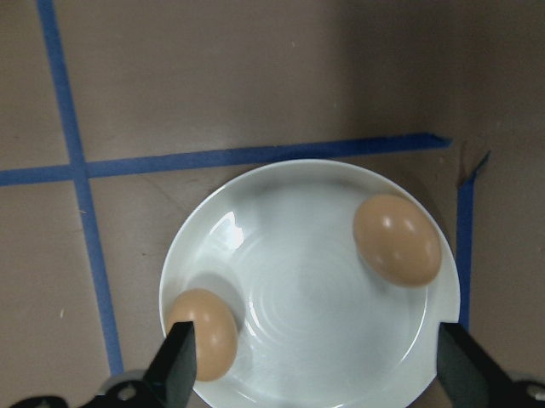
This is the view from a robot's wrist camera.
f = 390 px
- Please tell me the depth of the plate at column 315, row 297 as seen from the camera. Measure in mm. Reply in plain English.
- About 254 mm.
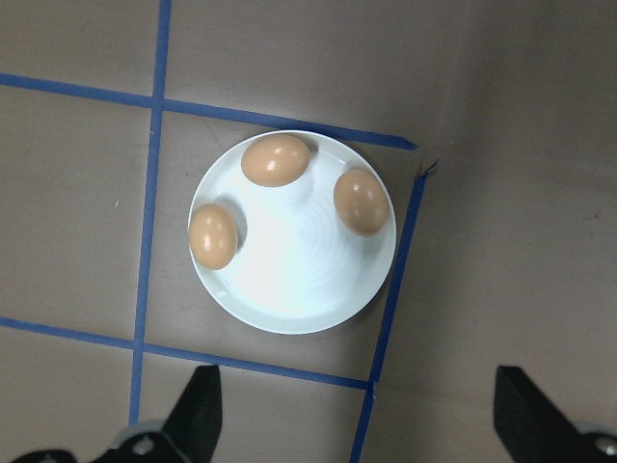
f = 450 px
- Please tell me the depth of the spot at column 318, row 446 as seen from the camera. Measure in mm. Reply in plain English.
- About 461 mm.
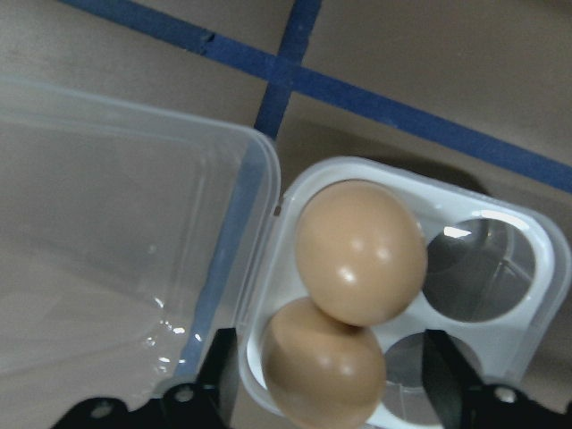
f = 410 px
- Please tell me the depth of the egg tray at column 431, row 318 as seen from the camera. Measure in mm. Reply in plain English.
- About 153 mm.
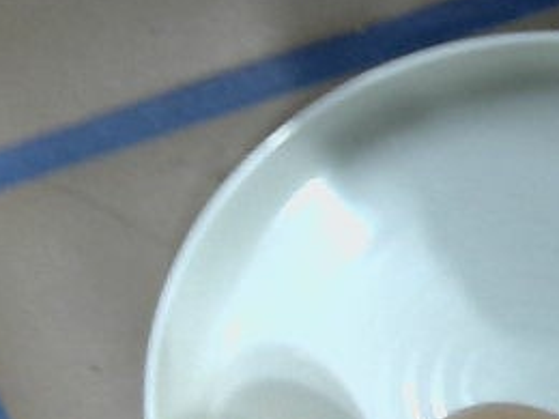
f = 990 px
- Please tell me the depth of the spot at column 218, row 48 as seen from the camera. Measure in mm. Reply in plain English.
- About 235 mm.
